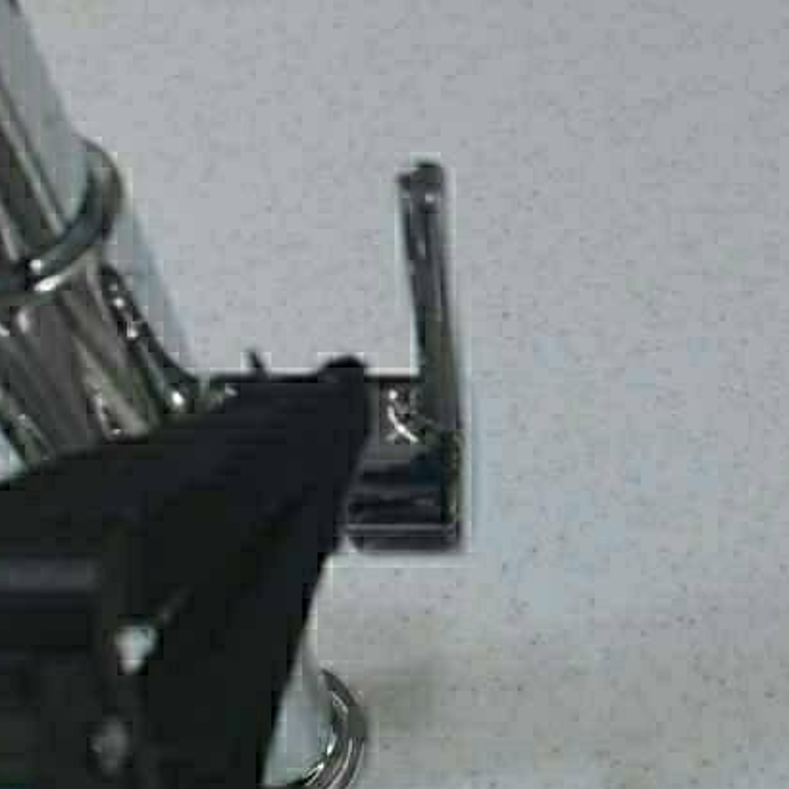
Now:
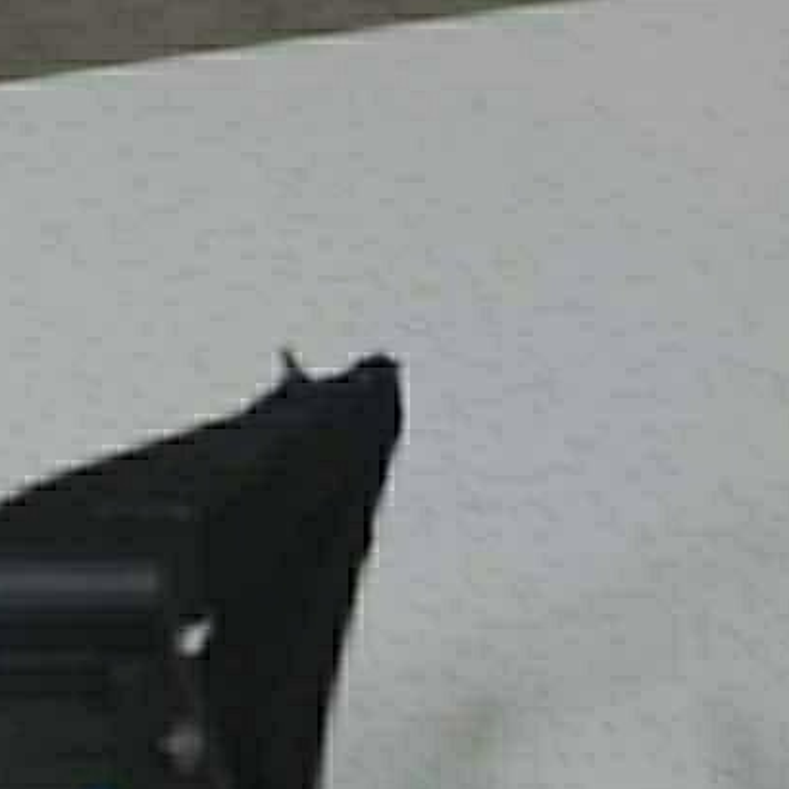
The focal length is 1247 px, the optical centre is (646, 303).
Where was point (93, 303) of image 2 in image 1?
[572, 180]
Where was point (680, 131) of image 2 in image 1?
out of view
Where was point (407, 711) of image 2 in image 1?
out of view
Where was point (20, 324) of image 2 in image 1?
[504, 184]
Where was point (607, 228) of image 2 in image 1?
out of view
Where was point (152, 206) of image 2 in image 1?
[631, 107]
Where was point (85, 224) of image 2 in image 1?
[569, 109]
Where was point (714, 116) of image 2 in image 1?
out of view
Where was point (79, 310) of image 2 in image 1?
[559, 184]
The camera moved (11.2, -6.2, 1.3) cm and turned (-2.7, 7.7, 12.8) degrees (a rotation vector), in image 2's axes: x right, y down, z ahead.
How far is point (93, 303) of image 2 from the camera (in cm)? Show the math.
In image 1: (572, 180)
Lens distortion: small
With the camera's turn undone = (572, 180) rotated by (2.7, -7.7, -12.8) degrees = (369, 157)
Parallax in x = 369 - 93 = 276 px
Pixels from centre = 369 - 646 = -277 px
Depth = (focal length × move right - pixels from centre × move ahead) / parallax = (1247 × 11.2 - (-277) × 1.3) / 276 = (13966.4 - (-360.1)) / 276 = 14326.5 / 276 = 51.9 cm
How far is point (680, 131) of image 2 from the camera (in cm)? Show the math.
In image 1: out of view, so can't triangulate
Depth ≈ 58.2 cm
